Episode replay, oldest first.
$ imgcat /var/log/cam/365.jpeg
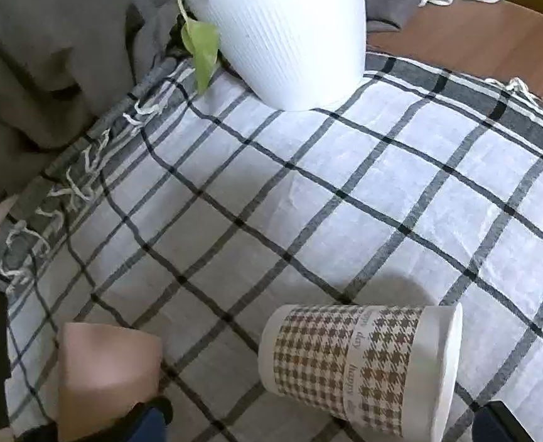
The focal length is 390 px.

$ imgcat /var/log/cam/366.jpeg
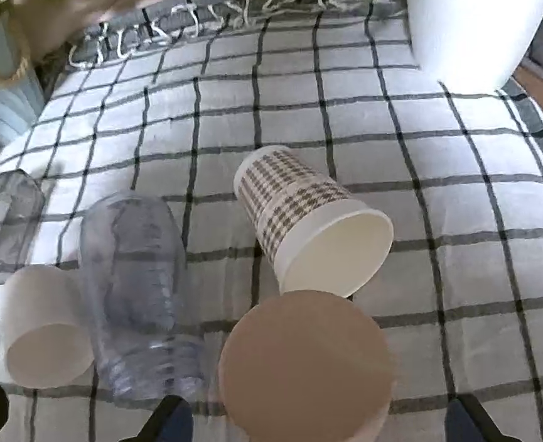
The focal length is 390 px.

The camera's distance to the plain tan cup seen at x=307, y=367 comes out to 4 in.
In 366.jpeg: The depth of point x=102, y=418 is 9 in.
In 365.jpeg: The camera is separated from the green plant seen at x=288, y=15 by 10 in.
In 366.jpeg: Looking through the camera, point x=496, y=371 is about 7 in away.
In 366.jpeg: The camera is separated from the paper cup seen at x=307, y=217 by 8 in.
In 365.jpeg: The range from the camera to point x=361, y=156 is 11 in.
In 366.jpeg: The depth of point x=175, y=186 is 12 in.
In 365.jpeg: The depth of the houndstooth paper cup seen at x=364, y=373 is 6 in.
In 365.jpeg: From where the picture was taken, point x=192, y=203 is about 13 in away.
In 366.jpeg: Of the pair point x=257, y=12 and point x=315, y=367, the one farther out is point x=257, y=12.
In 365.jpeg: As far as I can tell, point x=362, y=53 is 13 in from the camera.
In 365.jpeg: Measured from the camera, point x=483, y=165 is 10 in away.
